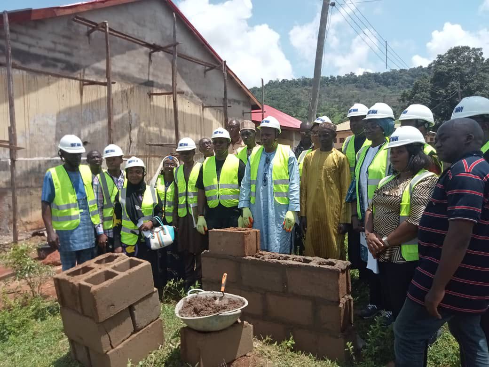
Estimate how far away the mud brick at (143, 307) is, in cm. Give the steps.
Edge pixels: (155, 289), (135, 331)
Physical size ≈ 42.0 cm
Size in the image = sqrt((155 - 135)^2 + (331 - 289)^2) = 47 px
Focal length ≈ 340 px
Depth = focal length * physical size / size in the image = 340 * 42.0 / 47 = 303.8 cm
